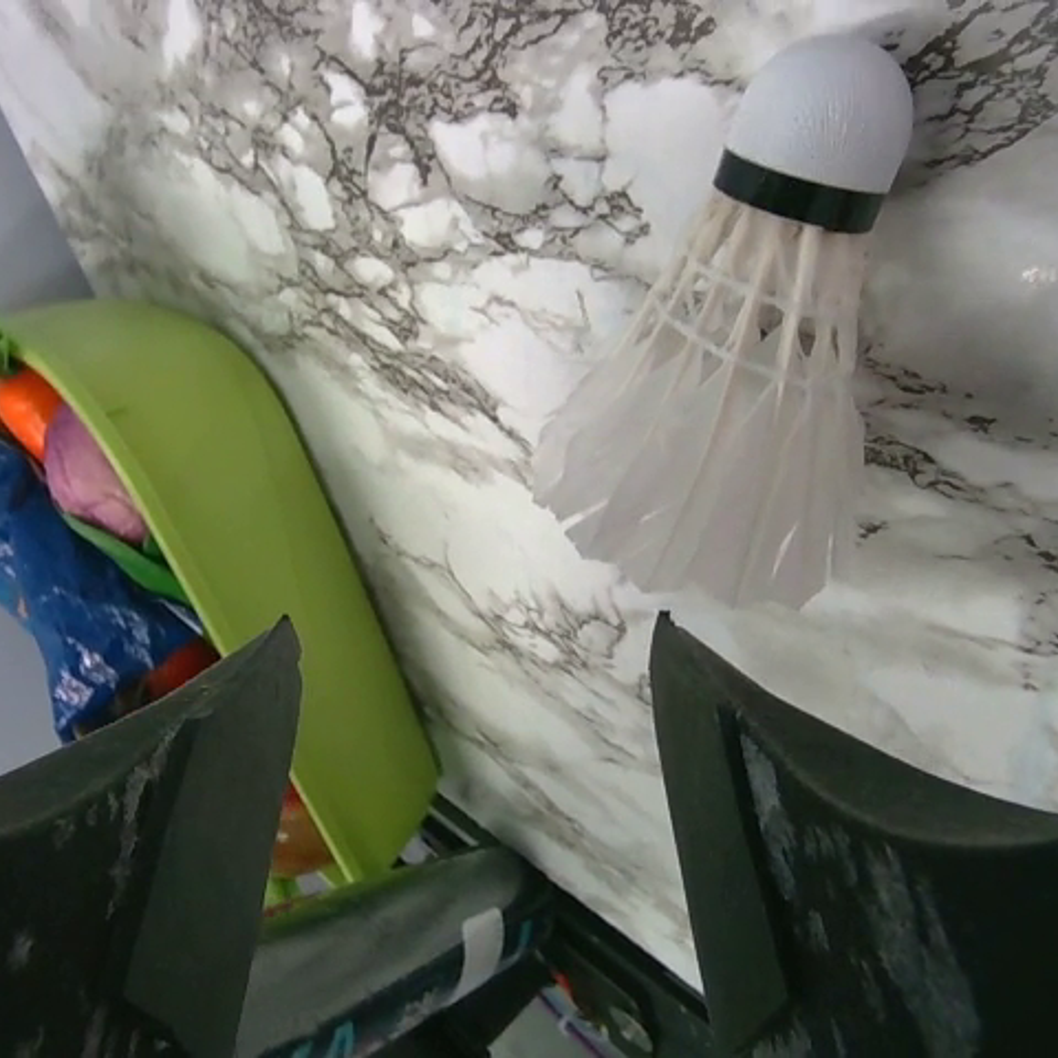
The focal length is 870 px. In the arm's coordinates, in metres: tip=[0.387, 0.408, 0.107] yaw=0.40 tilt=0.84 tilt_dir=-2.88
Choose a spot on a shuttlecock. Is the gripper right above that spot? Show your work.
Shuttlecock: pixel (702, 461)
Going straight down, the gripper lands at: (769, 438)
Error right in the picture ≈ 0.013 m, after correcting for the viewing angle (in raw pixels, the point is left of the landing spot)
Error up in the picture ≈ 0.028 m, after correcting for the viewing angle (in raw pixels, the point is below the landing spot)
Picture right, in the arm's axes = (cos(yaw), sin(yaw)) = (cos(0.40), sin(0.40)) = (0.921, 0.389)
Picture up, in the arm's axes = (-sin(yaw), cos(yaw)) = (-0.389, 0.921)
Move = error right * picture right + error up * picture up = 0.013 * (0.921, 0.389) + 0.028 * (-0.389, 0.921) = (0.001, 0.031) m
Goal = tip + move = (0.387, 0.408) + (0.001, 0.031) = (0.388, 0.439) m
Distance to move = sqrt(0.001^2 + 0.031^2) = 0.031 m
Lined up (within 0.02 m)? 0.031 >= 0.02, so no
